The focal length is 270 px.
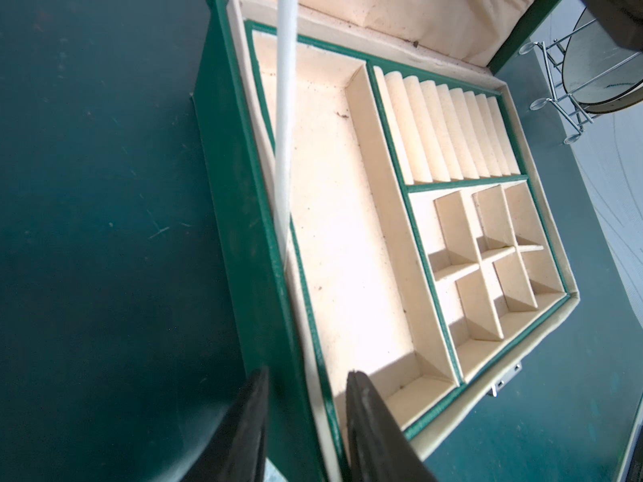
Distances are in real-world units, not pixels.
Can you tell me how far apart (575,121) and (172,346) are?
65.2 centimetres

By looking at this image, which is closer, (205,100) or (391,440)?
(391,440)

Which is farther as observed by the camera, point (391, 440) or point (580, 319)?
point (580, 319)

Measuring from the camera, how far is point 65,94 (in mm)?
109

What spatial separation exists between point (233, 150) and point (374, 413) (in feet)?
0.299

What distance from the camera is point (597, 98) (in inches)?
15.90

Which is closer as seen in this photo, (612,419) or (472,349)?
(472,349)

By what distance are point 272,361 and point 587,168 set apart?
69.3cm

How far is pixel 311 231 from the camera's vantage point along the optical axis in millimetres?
118

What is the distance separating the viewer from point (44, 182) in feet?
0.327

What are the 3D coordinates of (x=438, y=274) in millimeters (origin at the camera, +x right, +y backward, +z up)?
(64, -153, -17)

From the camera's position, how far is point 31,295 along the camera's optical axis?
3.62 inches

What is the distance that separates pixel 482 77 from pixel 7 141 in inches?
10.60

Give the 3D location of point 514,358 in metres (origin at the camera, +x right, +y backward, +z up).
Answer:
(0.103, -0.151, -0.059)

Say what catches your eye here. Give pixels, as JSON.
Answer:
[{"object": "white strap", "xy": [285, 125]}]

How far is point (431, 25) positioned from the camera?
16.3cm

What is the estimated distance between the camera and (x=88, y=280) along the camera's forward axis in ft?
0.333

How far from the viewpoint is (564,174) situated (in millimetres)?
454
